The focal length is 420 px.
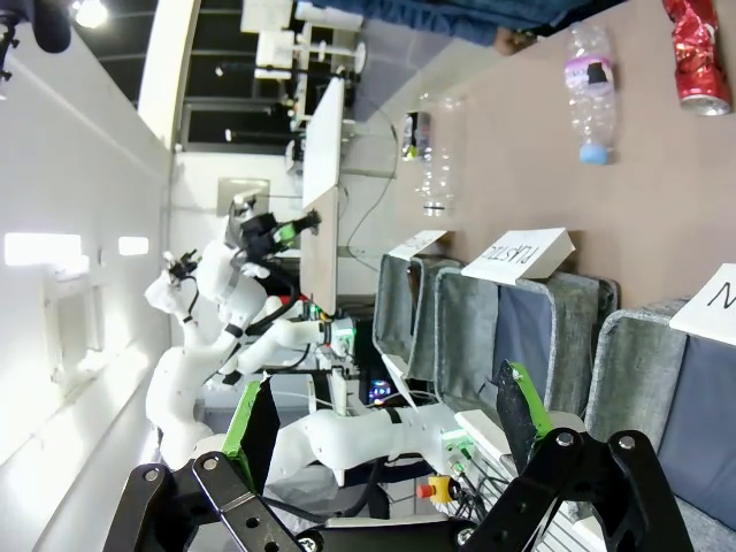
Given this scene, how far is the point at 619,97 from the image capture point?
0.386 m

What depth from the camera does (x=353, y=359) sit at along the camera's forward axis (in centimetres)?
204.5

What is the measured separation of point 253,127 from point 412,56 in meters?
3.326

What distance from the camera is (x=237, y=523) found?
81mm

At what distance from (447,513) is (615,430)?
0.843 metres

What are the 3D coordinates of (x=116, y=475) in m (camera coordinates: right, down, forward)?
(-2.164, 1.646, 2.892)

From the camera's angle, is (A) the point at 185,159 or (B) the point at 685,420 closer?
(B) the point at 685,420

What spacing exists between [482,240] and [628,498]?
651mm

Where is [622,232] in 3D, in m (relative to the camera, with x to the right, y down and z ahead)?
(0.282, -0.057, 0.403)

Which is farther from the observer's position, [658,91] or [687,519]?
[658,91]

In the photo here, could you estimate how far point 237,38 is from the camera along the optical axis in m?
5.257

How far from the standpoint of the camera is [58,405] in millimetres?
2084

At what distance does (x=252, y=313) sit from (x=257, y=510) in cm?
95.7

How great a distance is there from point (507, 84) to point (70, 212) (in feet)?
9.692

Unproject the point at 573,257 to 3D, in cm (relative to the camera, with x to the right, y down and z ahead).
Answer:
(25.8, -3.4, 48.4)

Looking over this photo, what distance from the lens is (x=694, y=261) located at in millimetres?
312

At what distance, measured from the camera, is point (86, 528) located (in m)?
2.074

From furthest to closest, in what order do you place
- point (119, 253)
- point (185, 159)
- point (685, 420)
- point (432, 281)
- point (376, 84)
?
1. point (185, 159)
2. point (376, 84)
3. point (119, 253)
4. point (432, 281)
5. point (685, 420)

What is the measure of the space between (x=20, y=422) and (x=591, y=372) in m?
2.494

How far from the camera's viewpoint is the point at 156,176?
4710 millimetres

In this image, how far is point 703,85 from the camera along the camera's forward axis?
0.241 metres

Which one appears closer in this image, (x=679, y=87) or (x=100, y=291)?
(x=679, y=87)

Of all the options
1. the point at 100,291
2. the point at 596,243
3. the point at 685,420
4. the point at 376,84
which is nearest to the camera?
the point at 685,420
